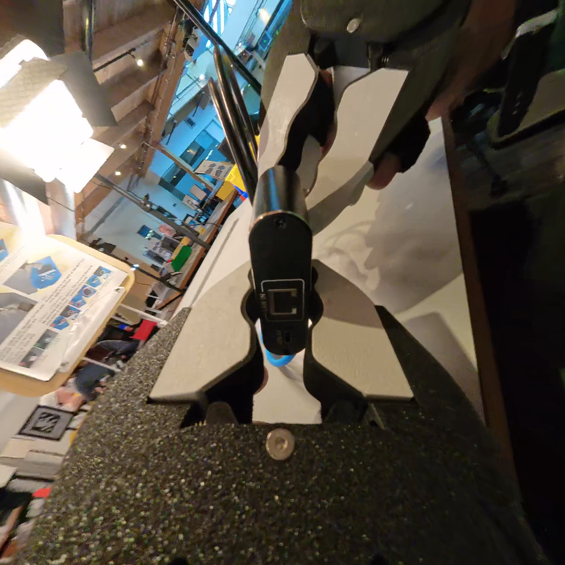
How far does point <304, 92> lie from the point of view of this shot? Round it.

~5 inches

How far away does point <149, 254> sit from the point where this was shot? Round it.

~148 inches

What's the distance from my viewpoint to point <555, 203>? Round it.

~8 inches

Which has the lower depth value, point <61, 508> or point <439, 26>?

point <61, 508>

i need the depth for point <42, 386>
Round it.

~20 inches

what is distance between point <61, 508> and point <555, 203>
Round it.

~13 inches

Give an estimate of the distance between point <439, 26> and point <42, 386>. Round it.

~30 inches

